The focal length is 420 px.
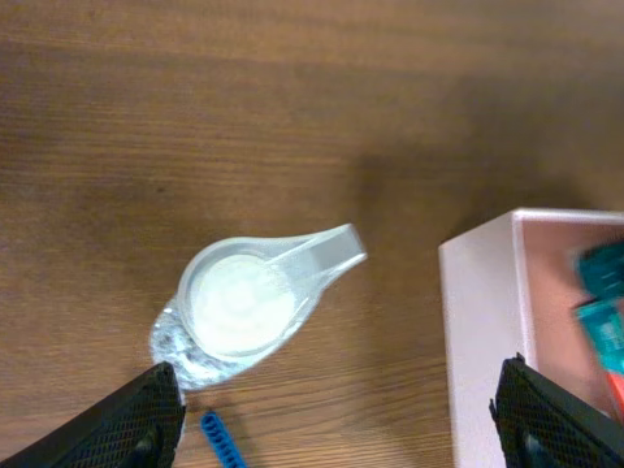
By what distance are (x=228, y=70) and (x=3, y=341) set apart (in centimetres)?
23.4

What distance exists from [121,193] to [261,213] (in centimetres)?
9.5

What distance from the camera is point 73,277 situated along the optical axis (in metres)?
0.277

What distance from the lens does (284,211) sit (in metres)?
0.307

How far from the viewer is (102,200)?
291 mm

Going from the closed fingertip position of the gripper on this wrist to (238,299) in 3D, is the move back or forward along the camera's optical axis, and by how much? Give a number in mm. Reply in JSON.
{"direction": "forward", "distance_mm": 31}

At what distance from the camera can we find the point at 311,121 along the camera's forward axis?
32.9 centimetres

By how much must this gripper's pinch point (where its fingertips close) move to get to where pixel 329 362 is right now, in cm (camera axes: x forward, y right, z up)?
(19.0, 0.7, -5.3)

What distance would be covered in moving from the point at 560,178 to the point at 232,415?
32.2 cm

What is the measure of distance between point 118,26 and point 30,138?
0.106m

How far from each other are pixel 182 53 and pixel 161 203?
0.394 ft

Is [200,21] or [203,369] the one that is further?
[200,21]

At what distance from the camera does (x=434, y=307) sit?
305mm

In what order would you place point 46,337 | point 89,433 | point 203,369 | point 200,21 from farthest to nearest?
point 200,21 → point 46,337 → point 203,369 → point 89,433

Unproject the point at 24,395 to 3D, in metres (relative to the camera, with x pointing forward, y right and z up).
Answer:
(0.256, -0.168, -0.095)

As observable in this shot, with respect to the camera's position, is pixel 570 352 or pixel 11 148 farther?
pixel 570 352

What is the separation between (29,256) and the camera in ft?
0.906

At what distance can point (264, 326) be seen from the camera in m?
0.127

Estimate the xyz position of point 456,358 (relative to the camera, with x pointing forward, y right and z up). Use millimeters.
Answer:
(283, 100, -85)

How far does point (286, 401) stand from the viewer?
27.5 cm

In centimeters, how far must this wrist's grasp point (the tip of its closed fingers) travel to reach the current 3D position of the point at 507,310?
16.7

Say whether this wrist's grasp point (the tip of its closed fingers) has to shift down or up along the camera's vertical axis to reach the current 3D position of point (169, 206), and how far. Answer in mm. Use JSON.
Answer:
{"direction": "up", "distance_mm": 53}

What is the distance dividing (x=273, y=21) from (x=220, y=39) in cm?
4.7

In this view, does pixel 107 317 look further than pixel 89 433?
Yes

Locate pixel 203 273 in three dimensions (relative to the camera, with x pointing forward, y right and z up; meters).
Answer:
(0.128, -0.032, -0.012)

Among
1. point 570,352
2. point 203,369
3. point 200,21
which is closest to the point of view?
point 203,369

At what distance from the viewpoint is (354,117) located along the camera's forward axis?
33.5 centimetres
